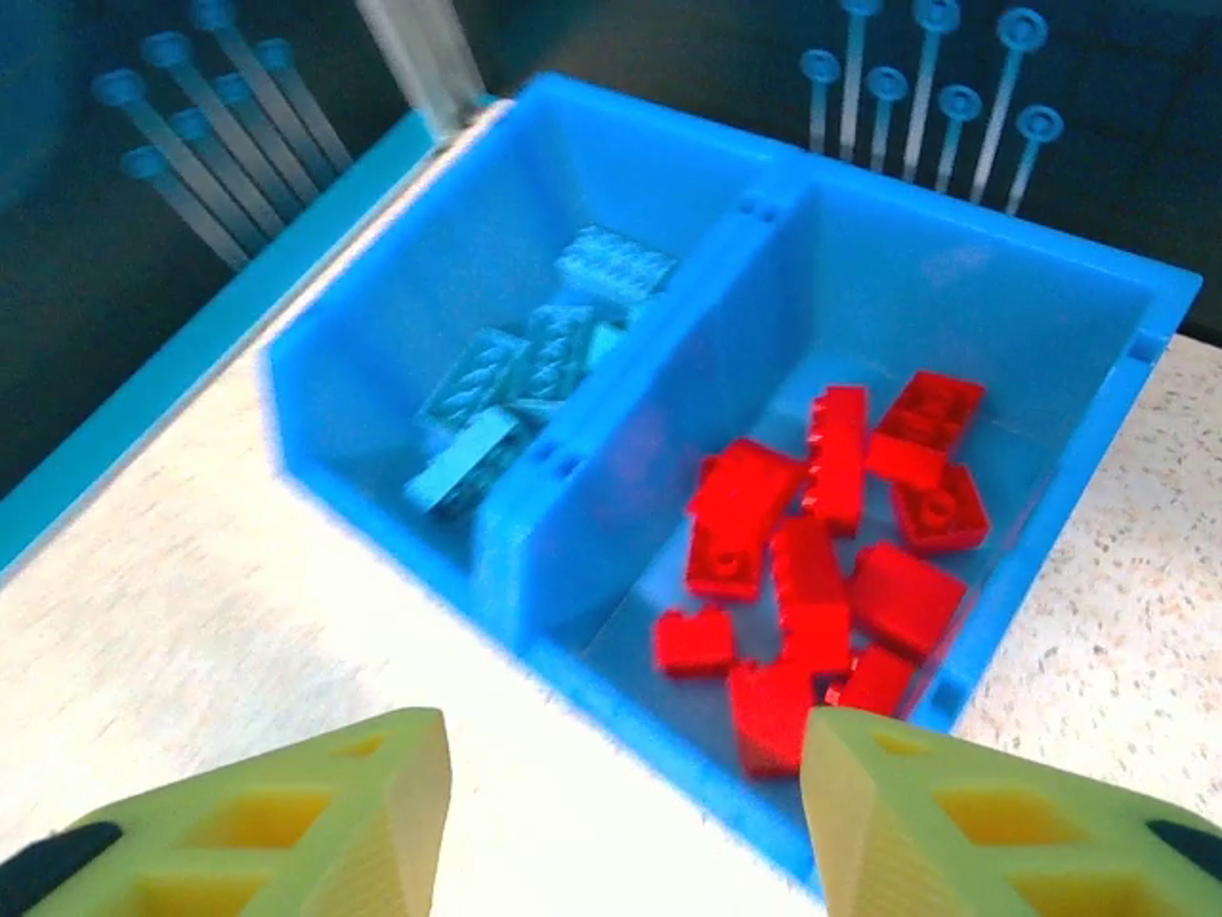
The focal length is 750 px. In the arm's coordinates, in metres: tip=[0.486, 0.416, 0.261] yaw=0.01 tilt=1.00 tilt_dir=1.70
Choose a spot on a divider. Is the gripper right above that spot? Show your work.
Divider: pixel (631, 402)
Going straight down, the gripper lands at: (740, 854)
Gap right in the image ≈ -0.021 m
Gap up in the image ≈ 0.143 m
Image right, in the arm's axes = (cos(yaw), sin(yaw)) = (cos(0.01), sin(0.01)) = (1.000, 0.010)
Image up, in the arm's axes = (-sin(yaw), cos(yaw)) = (-0.010, 1.000)
Move = gap right × image right + gap up × image up = -0.021 × (1.000, 0.010) + 0.143 × (-0.010, 1.000) = (-0.022, 0.143) m
Goal = tip + move = (0.486, 0.416) + (-0.022, 0.143) = (0.464, 0.559) m
Length of the move = √((-0.022)² + 0.143²) = 0.145 m
Lined up (within 0.02 m)? 0.145 ≥ 0.02, so no
